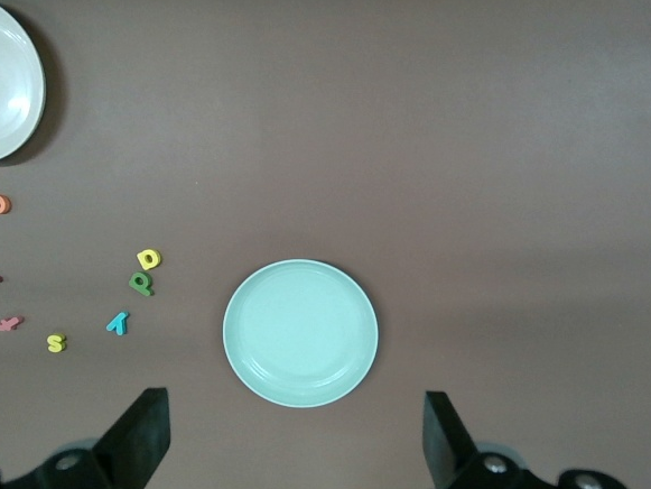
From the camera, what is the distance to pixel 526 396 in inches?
22.67

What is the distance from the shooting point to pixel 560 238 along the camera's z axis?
540mm

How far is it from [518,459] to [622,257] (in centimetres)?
30.4

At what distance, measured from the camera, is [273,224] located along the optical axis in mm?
556

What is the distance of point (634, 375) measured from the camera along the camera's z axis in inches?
22.16

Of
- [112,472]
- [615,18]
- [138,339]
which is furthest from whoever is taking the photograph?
[138,339]

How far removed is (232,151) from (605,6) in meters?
0.472

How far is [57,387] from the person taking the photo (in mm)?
613

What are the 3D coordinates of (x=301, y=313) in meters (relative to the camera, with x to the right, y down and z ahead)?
(-0.031, 0.090, 0.569)

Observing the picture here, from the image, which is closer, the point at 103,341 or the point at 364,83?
the point at 364,83

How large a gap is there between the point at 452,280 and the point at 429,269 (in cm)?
3.3

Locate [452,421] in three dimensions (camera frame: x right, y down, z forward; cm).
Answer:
(3.7, 5.1, 12.5)

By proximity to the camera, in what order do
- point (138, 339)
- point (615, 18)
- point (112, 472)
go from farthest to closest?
point (138, 339)
point (615, 18)
point (112, 472)

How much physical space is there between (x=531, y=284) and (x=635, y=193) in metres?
0.166

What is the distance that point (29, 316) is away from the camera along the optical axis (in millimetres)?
597

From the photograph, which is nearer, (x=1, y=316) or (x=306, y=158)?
(x=306, y=158)

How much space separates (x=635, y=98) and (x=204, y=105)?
20.52 inches

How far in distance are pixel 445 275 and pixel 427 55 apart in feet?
0.886

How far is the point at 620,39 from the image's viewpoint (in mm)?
499

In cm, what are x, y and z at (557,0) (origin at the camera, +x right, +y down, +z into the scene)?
(27.0, -28.4, 49.6)

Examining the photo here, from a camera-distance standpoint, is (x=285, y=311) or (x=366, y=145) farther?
(x=285, y=311)

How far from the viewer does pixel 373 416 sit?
59.3cm

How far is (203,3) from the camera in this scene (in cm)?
51.7
